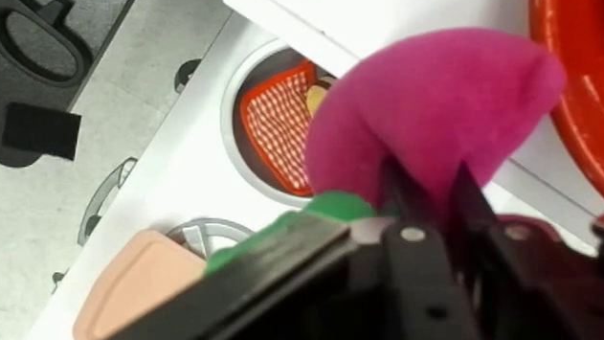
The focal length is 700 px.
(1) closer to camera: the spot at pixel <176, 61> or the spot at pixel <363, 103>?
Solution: The spot at pixel <363, 103>.
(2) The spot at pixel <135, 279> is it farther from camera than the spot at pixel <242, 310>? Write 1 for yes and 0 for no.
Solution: 1
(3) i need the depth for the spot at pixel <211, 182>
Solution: 664 mm.
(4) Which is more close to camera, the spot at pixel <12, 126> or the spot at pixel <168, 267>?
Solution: The spot at pixel <12, 126>.
